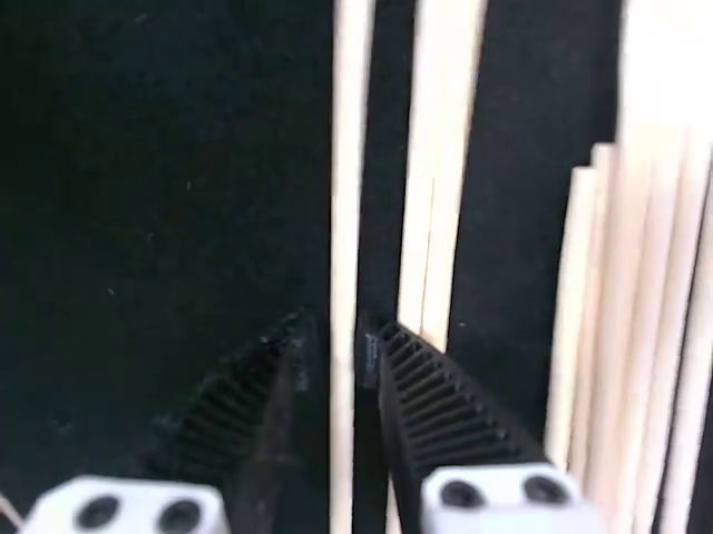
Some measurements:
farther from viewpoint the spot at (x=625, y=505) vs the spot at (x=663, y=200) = spot at (x=625, y=505)
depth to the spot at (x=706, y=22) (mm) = 103
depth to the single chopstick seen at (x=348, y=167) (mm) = 118
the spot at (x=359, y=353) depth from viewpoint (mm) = 124
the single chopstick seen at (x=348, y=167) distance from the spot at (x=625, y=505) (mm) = 117
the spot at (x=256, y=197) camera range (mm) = 121
